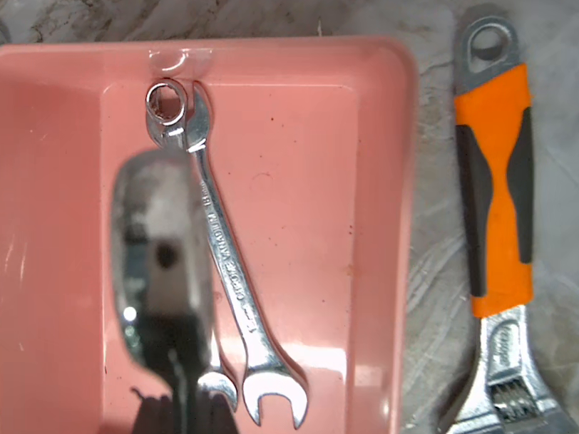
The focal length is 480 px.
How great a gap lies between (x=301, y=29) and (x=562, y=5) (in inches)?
4.28

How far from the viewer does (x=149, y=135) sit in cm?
23.8

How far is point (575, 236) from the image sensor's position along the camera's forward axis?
0.246m

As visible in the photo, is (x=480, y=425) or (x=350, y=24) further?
(x=480, y=425)

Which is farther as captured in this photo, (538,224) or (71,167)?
(538,224)

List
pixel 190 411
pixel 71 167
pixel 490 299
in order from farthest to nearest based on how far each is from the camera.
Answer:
pixel 490 299 > pixel 71 167 > pixel 190 411

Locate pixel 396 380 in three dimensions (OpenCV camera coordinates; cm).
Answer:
(3.2, 4.7, 17.2)

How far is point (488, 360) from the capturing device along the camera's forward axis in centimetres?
25.1

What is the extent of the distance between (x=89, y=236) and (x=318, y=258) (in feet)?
0.389

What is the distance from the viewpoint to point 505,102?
0.223 metres

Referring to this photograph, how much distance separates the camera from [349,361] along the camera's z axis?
0.849 feet

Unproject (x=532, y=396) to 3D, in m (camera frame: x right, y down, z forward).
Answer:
(0.102, 0.071, 0.252)

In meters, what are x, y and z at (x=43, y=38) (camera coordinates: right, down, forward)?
(-0.137, -0.093, 0.239)

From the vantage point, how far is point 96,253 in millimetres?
252

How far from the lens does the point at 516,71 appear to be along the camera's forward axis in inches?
8.77

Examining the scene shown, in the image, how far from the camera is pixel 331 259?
0.250 meters

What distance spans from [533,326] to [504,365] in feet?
0.073

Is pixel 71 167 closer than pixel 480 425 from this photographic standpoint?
Yes

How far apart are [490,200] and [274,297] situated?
0.106 meters

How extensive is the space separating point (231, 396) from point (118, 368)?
66mm

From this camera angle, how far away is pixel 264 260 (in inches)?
9.89

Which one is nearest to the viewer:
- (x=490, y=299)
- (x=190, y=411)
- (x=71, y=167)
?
(x=190, y=411)

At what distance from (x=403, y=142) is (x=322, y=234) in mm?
96
